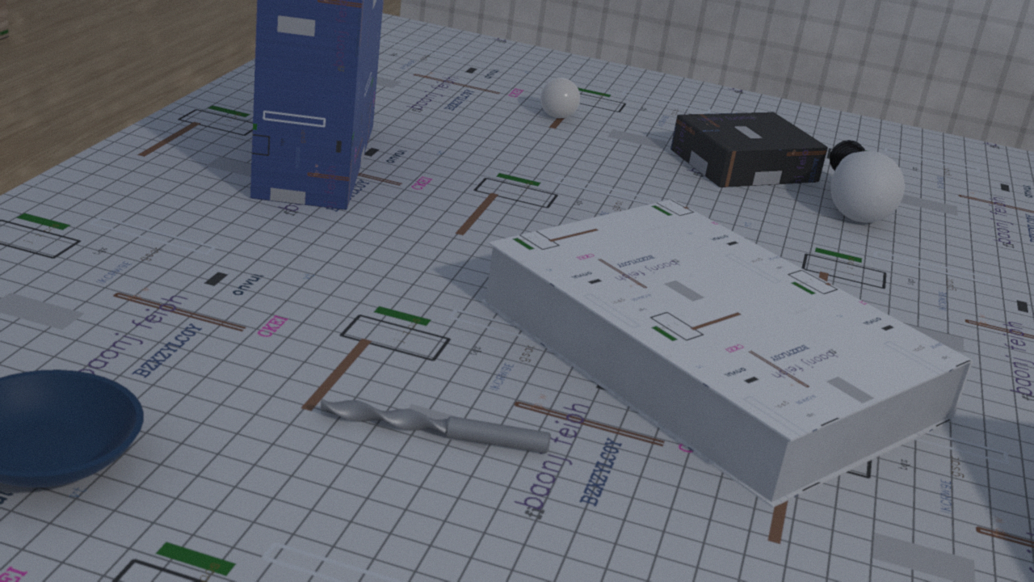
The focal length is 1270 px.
(1) How far away from the viewer does the box @ (x=748, y=149) sit? Roughly is fine.
Solution: The camera is separated from the box @ (x=748, y=149) by 87 centimeters.
(2) Which one is deeper in the image, the bulb @ (x=864, y=183) or the bowl @ (x=63, y=426)?
Solution: In terms of distance to the camera, between the bowl @ (x=63, y=426) and the bulb @ (x=864, y=183) the larger belongs to the bulb.
(3) Am I right that the spot at (x=608, y=331) is closer to the camera than the spot at (x=380, y=81), or not? Yes or no?
Solution: Yes
(4) is the camera less than 40 centimeters away from the spot at (x=798, y=309)
Yes or no?
Solution: No
(5) which is nearer, the spot at (x=23, y=428) or the spot at (x=563, y=345)
Solution: Out of the spot at (x=23, y=428) and the spot at (x=563, y=345), closest to the camera is the spot at (x=23, y=428).
(6) So how far is the bowl @ (x=63, y=426) from the bulb @ (x=864, y=183)? Roughly is fine.
Solution: The bulb @ (x=864, y=183) lies at a distance from the bowl @ (x=63, y=426) of about 52 centimeters.
